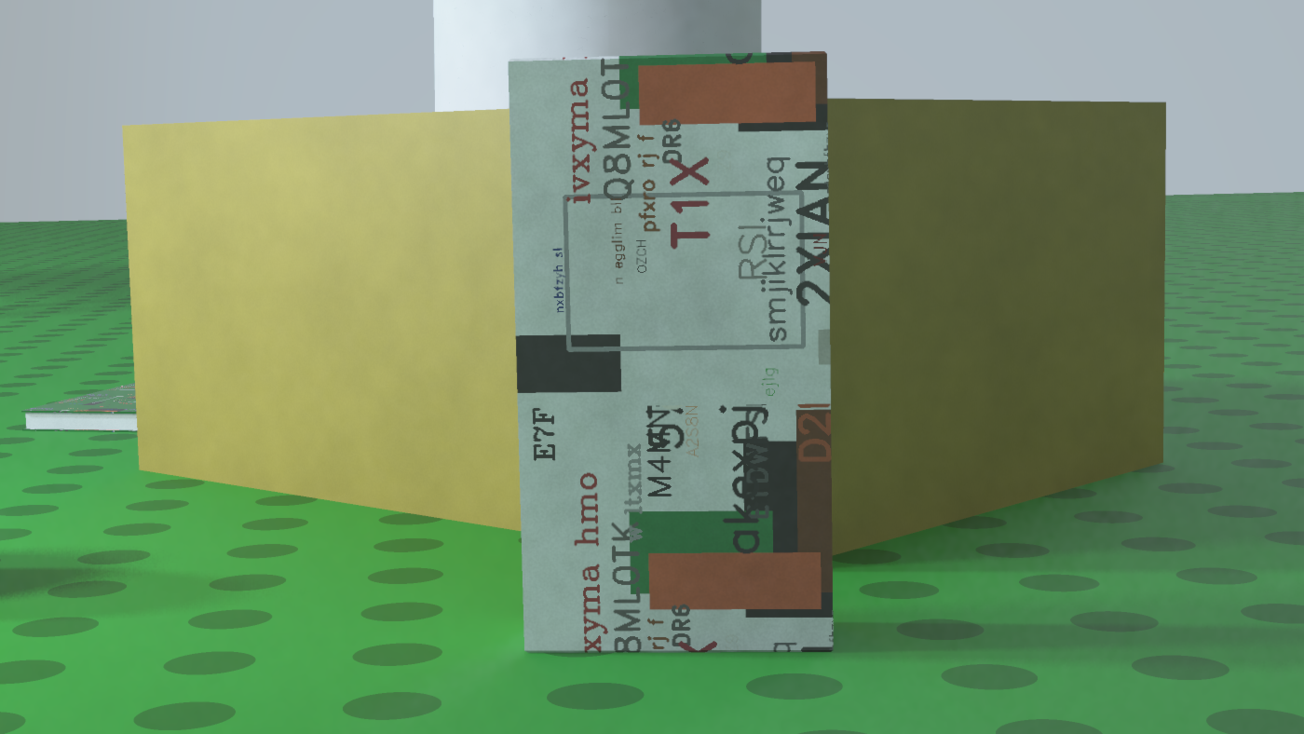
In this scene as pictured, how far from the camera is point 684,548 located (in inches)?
23.21

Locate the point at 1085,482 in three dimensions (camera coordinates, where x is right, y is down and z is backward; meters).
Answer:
(0.194, 0.051, -0.872)

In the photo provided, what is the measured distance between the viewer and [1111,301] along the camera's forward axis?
2.889 feet

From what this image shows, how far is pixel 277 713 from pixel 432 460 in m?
0.290

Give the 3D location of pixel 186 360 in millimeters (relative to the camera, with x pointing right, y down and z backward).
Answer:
(-223, -3, -933)

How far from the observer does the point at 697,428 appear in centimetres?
58.5

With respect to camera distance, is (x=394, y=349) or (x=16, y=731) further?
(x=394, y=349)

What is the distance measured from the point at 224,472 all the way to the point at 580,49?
261 millimetres

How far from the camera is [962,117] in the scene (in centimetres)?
78.0

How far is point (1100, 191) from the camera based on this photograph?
867 millimetres

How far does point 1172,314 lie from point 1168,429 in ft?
2.362

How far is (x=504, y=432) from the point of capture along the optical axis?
0.792 m

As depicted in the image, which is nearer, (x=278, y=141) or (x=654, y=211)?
(x=654, y=211)

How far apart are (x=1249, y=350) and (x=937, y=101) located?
0.728 metres

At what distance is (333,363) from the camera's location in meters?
0.860

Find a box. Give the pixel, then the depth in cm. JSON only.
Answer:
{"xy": [673, 351], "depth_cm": 58.3}

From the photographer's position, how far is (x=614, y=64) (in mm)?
575

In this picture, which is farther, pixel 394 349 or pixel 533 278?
pixel 394 349
